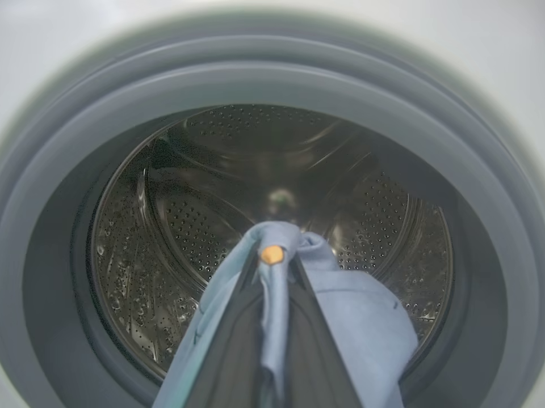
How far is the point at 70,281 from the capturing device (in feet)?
0.639

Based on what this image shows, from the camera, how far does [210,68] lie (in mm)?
97

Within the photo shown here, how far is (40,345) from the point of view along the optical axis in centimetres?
16.6

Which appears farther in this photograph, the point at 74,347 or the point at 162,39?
the point at 74,347

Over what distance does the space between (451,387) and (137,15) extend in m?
0.268

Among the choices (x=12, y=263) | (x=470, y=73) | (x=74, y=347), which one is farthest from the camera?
(x=74, y=347)

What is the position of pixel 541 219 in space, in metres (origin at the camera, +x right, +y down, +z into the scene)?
(0.107, 0.006, 0.105)

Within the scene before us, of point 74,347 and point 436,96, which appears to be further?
point 74,347

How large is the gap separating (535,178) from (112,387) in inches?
11.81

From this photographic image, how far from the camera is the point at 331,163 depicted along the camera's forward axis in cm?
41.3

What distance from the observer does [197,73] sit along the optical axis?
0.097 m

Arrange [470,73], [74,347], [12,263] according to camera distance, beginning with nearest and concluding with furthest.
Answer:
[470,73]
[12,263]
[74,347]

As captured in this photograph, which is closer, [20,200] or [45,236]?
[20,200]

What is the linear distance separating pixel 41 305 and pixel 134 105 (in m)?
0.145

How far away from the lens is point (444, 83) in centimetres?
9.2

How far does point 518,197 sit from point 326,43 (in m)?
0.092

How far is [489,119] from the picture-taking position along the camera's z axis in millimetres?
94

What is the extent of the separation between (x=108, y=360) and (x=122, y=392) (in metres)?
0.029

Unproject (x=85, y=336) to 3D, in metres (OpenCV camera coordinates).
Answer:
(-0.142, 0.101, 0.214)

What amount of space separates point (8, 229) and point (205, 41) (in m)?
0.114

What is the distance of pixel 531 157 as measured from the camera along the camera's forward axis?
97 millimetres

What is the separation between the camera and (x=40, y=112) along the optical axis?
0.104m

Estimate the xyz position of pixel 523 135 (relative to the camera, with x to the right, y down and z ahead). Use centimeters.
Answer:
(9.2, -2.5, 9.6)
